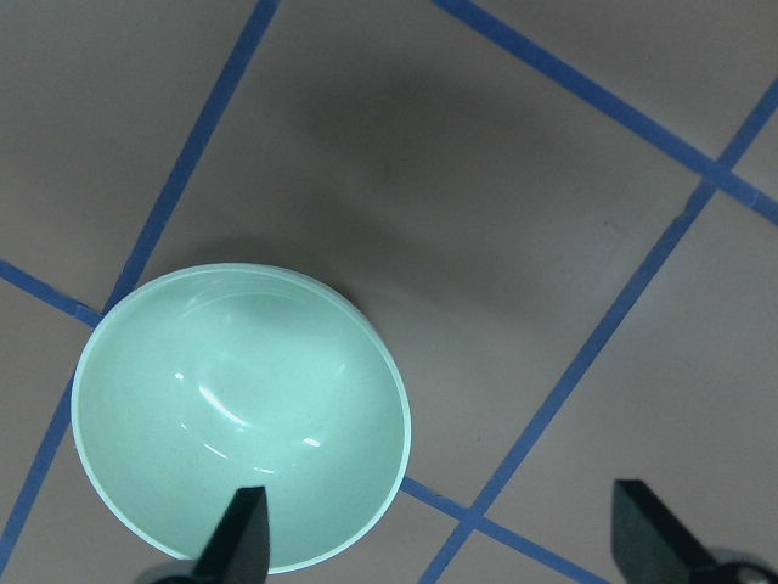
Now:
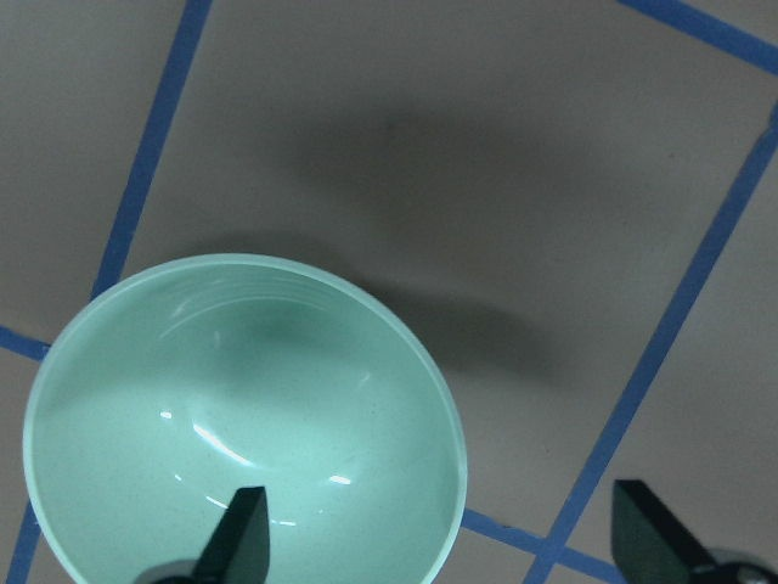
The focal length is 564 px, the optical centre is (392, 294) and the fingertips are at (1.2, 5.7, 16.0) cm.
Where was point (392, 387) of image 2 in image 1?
[361, 376]
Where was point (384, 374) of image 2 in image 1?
[356, 364]
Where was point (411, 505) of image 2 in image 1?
[363, 469]
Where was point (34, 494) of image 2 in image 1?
[76, 427]
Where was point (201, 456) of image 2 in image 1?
[201, 411]
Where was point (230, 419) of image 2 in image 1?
[227, 383]
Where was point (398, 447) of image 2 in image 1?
[359, 422]
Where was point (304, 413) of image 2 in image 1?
[288, 386]
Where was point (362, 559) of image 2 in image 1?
[321, 507]
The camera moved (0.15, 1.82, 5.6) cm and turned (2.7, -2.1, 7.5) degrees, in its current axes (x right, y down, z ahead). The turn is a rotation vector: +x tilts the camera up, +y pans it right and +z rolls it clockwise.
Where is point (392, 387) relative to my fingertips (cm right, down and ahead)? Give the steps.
Match in image 1: (361, 376)
Lens distortion: small
With the camera's turn undone = (361, 376) rotated by (-2.7, 2.1, -7.5) degrees = (394, 405)
Disparity in y = 405 - 387 = 18 px
Pixels from centre = 405 - 294 = 111 px
Depth = (focal length * move down - pixels from centre * move ahead) / disparity = (564 * 1.82 - 111 * 5.6) / 18 = (1026.48 - 621.6) / 18 = 404.88 / 18 = 22.5 cm
Right of the camera = (x - centre x) * depth / focal length = (392 - 392) * 22.5 / 564 = 0.0 cm
Down from the camera = (y - centre y) * depth / focal length = (387 - 294) * 22.5 / 564 = 3.7 cm
Offset = (right, down, depth) - fingertips = (0.0, 3.7, 22.5) - (1.2, 5.7, 16.0) = (-1.2, -2.0, 6.5) cm
Between the fingers? no
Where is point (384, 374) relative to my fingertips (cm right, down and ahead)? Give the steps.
Match in image 1: (356, 364)
Lens distortion: small
With the camera's turn undone = (356, 364) rotated by (-2.7, 2.1, -7.5) degrees = (388, 394)
Disparity in y = 394 - 374 = 20 px
Pixels from centre = 394 - 294 = 100 px
Depth = (focal length * move down - pixels from centre * move ahead) / disparity = (564 * 1.82 - 100 * 5.6) / 20 = (1026.48 - 560) / 20 = 466.48 / 20 = 23.3 cm
Right of the camera = (x - centre x) * depth / focal length = (384 - 392) * 23.3 / 564 = -0.3 cm
Down from the camera = (y - centre y) * depth / focal length = (374 - 294) * 23.3 / 564 = 3.3 cm
Offset = (right, down, depth) - fingertips = (-0.3, 3.3, 23.3) - (1.2, 5.7, 16.0) = (-1.5, -2.4, 7.3) cm
Between the fingers? no
